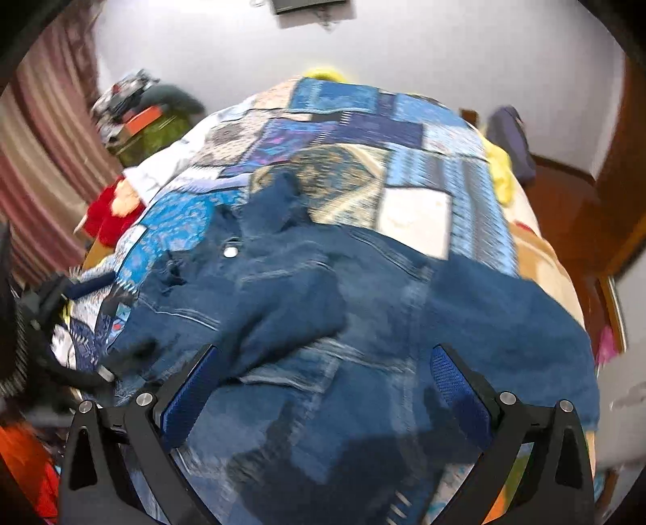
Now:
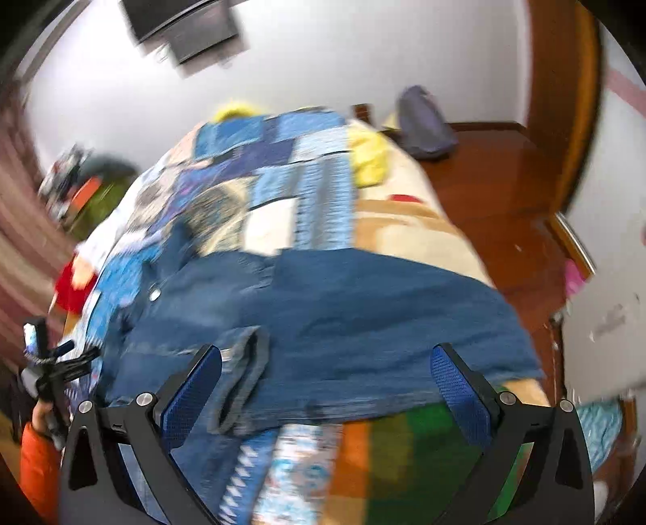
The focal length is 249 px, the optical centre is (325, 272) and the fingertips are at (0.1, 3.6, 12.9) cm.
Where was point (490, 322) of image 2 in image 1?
[588, 375]
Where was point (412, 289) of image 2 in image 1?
[562, 334]
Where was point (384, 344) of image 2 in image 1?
[538, 385]
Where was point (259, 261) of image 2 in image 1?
[408, 256]
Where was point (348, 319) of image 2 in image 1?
[526, 356]
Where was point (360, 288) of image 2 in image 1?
[534, 326]
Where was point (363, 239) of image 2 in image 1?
[524, 269]
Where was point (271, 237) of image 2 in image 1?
[415, 229]
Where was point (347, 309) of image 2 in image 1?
[526, 345]
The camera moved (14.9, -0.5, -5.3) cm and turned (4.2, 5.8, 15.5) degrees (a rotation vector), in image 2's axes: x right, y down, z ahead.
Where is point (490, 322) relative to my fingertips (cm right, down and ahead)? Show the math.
Same point in image 1: (588, 375)
Lens distortion: too large to triangulate
Depth ≈ 22.1 cm
Right of the camera ≈ 17.7 cm
Down from the camera ≈ 5.4 cm
From the fingertips = (right, down, depth) - fingertips = (17.7, 5.4, 22.1) - (0.1, 3.6, 12.9) = (17.6, 1.8, 9.2) cm
Is that point where the fingertips would close? no
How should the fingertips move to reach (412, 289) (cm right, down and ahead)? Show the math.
Same point in image 1: (562, 334)
Lens distortion: too large to triangulate
Depth ≈ 23.3 cm
Right of the camera ≈ 8.6 cm
Down from the camera ≈ 1.6 cm
From the fingertips = (right, down, depth) - fingertips = (8.6, 1.6, 23.3) - (0.1, 3.6, 12.9) = (8.5, -2.0, 10.4) cm
Is that point where the fingertips would close? no
